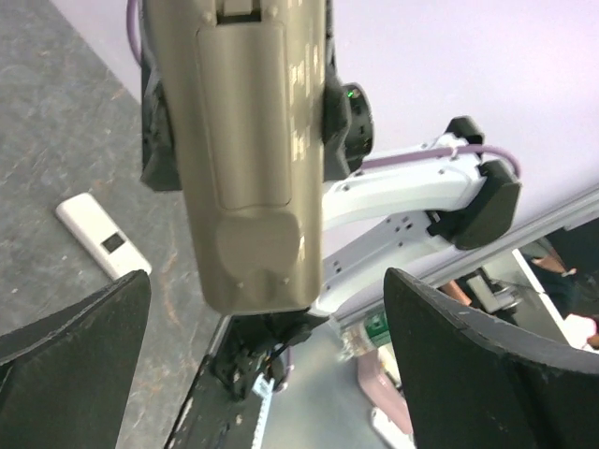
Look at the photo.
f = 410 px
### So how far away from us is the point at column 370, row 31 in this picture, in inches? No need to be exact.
Depth: 28 in.

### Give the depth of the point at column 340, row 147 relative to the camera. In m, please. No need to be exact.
Depth: 0.15 m.

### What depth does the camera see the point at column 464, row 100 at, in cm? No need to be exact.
That's 74 cm.

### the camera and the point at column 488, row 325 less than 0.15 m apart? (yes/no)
Yes.

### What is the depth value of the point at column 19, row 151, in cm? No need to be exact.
46 cm or so.

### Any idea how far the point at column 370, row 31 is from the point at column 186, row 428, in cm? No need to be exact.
approx 67 cm

